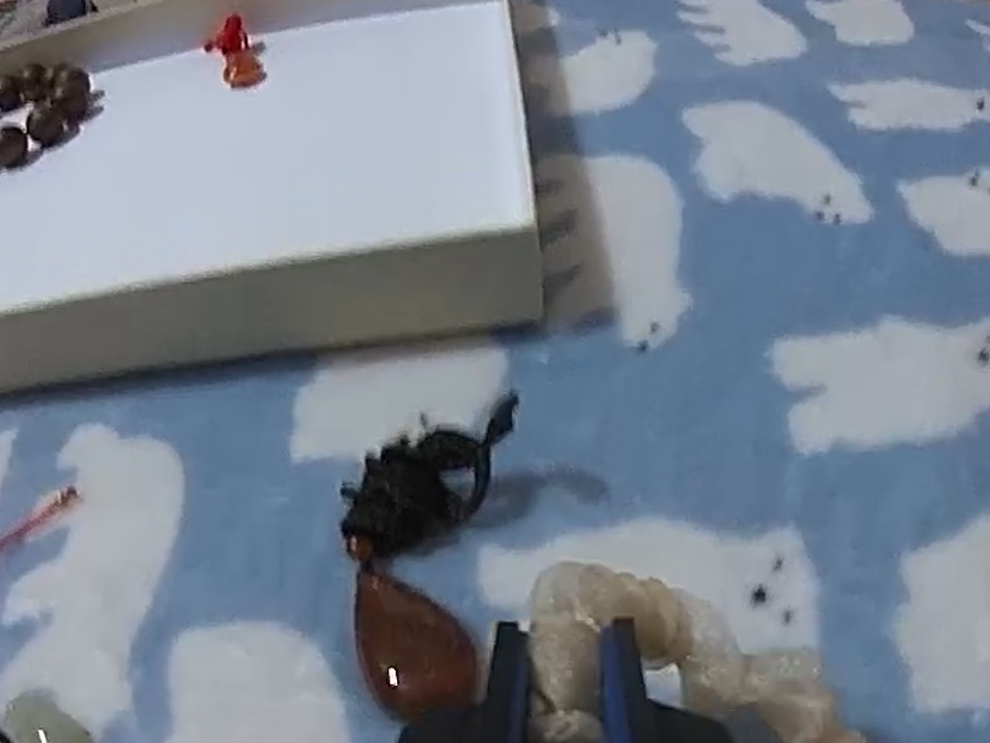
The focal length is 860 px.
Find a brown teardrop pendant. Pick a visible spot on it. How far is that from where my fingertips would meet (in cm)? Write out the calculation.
Where the fingertips would meet: pixel (565, 657), depth ≈ 12.9 cm
Brown teardrop pendant: pixel (413, 647), depth ≈ 17.5 cm
Forward = object depth - fingertip depth = 17.5 - 12.9 = 4.6 cm
Right of the fingertips ≈ -3.2 cm
Down from the fingertips ≈ 1.1 cm
Total distance = √(forward² + right² + down²) = √(4.6² + (-3.2)² + 1.1²) = 5.7 cm
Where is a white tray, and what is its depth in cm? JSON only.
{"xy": [350, 197], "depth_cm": 28.8}
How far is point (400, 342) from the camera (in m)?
0.242
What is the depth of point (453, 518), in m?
0.201
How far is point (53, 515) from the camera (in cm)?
20.8
